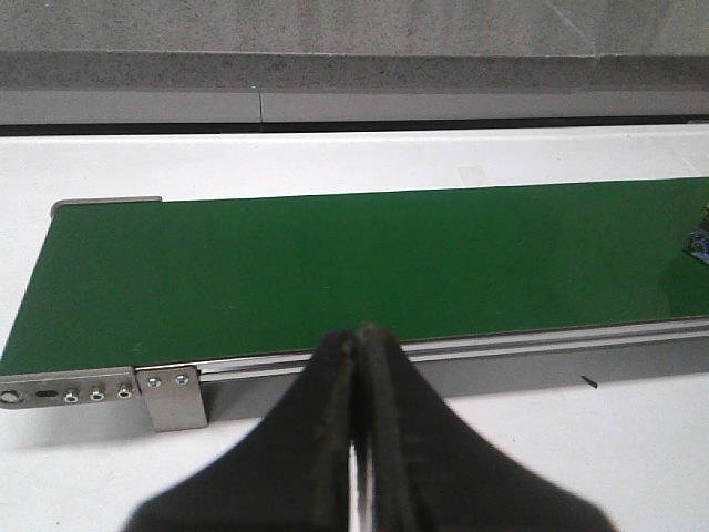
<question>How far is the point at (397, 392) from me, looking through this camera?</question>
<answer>around 8.4 cm</answer>
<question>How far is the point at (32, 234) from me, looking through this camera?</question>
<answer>around 48.4 cm</answer>
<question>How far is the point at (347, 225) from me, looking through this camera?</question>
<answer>around 42.3 cm</answer>
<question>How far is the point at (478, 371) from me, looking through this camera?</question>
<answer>around 41.8 cm</answer>
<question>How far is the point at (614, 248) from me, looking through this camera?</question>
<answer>around 42.4 cm</answer>
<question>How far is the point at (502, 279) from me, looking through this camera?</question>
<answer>around 39.1 cm</answer>
